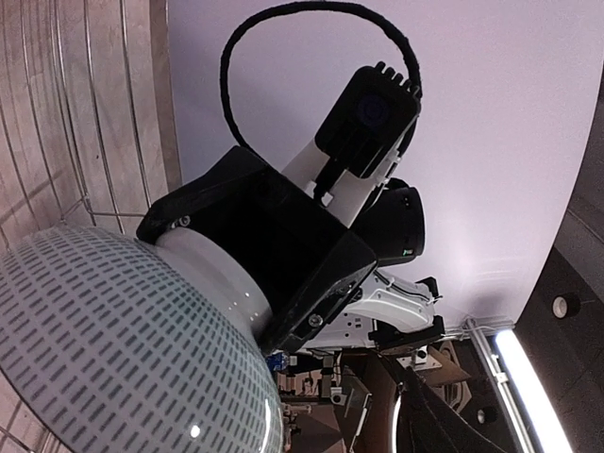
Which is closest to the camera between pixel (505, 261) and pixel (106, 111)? pixel (106, 111)
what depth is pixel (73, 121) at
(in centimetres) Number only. 24.4
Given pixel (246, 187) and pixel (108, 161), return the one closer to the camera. pixel (246, 187)
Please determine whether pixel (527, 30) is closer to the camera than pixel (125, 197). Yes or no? no
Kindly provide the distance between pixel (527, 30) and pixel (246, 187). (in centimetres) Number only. 68.3
